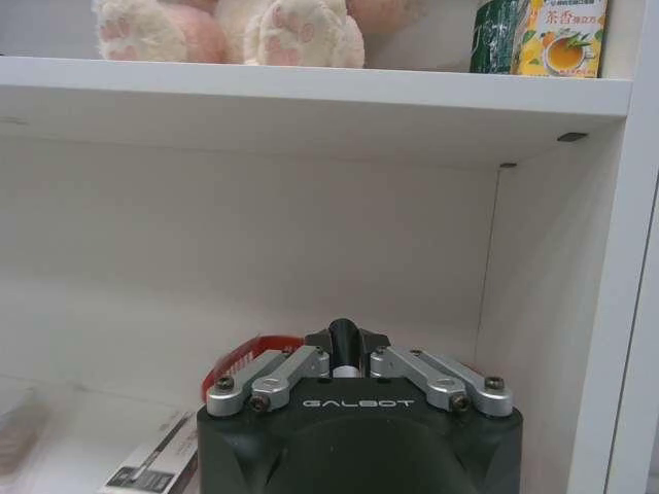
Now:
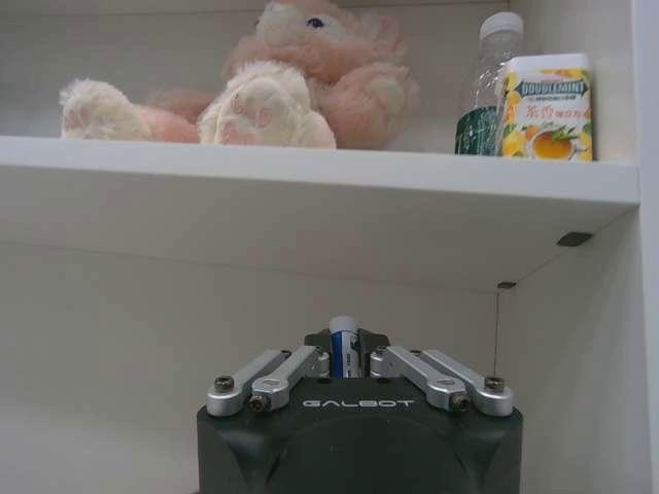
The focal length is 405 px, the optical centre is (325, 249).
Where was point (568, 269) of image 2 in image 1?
[563, 159]
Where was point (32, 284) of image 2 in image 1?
[68, 179]
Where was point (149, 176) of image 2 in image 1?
[211, 96]
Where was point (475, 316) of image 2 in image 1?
[477, 191]
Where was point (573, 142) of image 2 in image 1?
[584, 49]
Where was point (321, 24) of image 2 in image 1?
out of view
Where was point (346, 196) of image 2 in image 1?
[385, 109]
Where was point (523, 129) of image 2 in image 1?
[542, 36]
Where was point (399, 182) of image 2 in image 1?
[433, 100]
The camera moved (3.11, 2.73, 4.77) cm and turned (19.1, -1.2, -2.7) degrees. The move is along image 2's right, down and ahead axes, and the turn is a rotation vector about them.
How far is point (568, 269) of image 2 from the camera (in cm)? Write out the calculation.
Match in image 1: (563, 159)
Lens distortion: small
Corrected for the turn = (563, 159) rotated by (-19.1, 1.2, 2.7) degrees = (572, 307)
Parallax in y = 307 - 269 = 38 px
Pixels from centre = 307 - 249 = 58 px
Depth = (focal length * move down - pixels from centre * move ahead) / parallax = (405 * 2.73 - 58 * 4.77) / 38 = (1105.65 - 276.66) / 38 = 828.99 / 38 = 21.8 cm
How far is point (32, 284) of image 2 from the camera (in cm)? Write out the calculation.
Match in image 1: (68, 179)
Lens distortion: small
Corrected for the turn = (68, 179) rotated by (-19.1, 1.2, 2.7) degrees = (82, 304)
Parallax in x = 82 - 32 = 50 px
Pixels from centre = 82 - 325 = -243 px
Depth = (focal length * move right - pixels from centre * move ahead) / parallax = (405 * 3.11 - (-243) * 4.77) / 50 = (1259.55 - (-1159.11)) / 50 = 2418.66 / 50 = 48.4 cm
